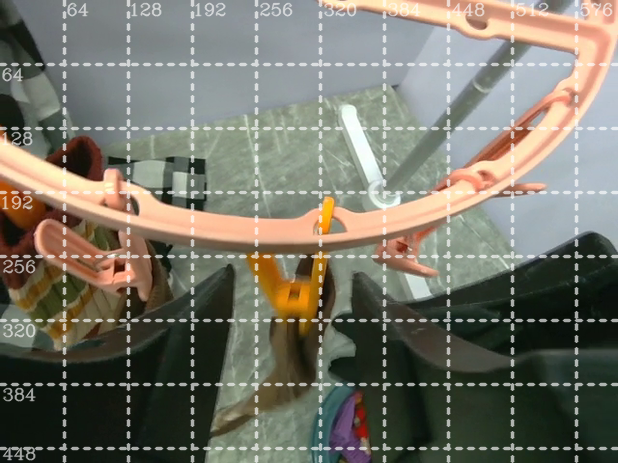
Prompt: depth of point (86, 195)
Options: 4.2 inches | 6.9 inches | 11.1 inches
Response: 4.2 inches

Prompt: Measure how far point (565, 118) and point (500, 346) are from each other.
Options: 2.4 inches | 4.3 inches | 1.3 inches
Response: 4.3 inches

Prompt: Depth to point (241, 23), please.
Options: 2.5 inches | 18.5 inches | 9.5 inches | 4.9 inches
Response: 18.5 inches

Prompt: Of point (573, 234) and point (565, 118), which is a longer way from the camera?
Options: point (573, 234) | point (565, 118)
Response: point (573, 234)

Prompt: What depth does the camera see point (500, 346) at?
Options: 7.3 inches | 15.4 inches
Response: 7.3 inches

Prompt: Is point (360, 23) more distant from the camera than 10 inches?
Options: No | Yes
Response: Yes

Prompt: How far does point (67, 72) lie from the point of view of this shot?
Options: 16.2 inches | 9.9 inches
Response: 16.2 inches

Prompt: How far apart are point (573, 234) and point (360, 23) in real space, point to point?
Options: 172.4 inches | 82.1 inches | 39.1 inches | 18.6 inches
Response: 18.6 inches

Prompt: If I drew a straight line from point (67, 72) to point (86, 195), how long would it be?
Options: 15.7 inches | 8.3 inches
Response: 15.7 inches

